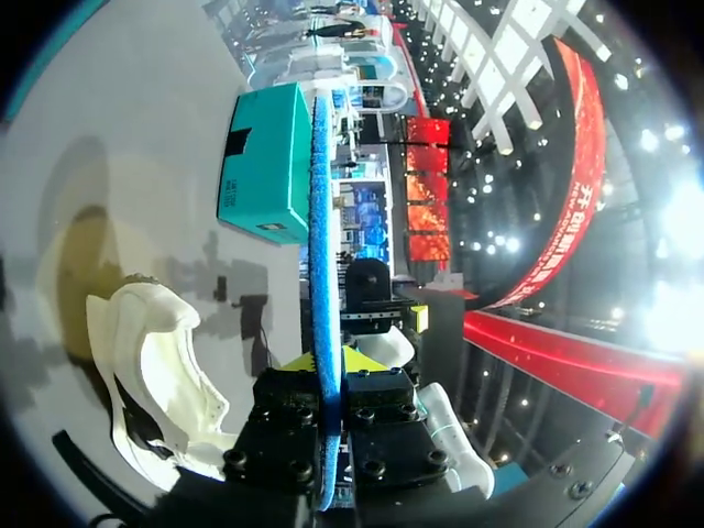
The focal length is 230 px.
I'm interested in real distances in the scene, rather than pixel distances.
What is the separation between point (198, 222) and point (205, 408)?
0.27m

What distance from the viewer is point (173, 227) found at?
0.839ft

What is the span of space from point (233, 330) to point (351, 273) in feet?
0.90

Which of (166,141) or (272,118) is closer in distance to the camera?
(166,141)

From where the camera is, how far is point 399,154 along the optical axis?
587.2 cm

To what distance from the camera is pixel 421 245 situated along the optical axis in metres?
5.98

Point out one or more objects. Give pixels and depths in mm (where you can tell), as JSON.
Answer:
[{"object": "shoe", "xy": [154, 374]}, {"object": "insole", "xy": [321, 253], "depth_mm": 76}]

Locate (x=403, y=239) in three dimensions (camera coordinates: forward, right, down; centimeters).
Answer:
(603.3, 155.7, -63.8)

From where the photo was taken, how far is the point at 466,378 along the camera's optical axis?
17.442 ft

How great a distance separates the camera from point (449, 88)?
16.920 ft

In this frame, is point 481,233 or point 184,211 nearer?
point 184,211

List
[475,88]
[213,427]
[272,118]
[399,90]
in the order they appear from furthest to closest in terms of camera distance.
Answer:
[399,90] > [475,88] > [272,118] > [213,427]

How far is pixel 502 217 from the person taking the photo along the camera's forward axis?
4.54 metres

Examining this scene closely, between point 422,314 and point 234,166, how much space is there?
1.288ft

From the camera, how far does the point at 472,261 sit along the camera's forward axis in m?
5.62

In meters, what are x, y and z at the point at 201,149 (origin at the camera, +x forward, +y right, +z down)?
(0.300, -0.237, -0.190)

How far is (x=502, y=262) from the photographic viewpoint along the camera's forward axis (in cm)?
455.5

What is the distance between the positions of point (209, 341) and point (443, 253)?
636.2 centimetres
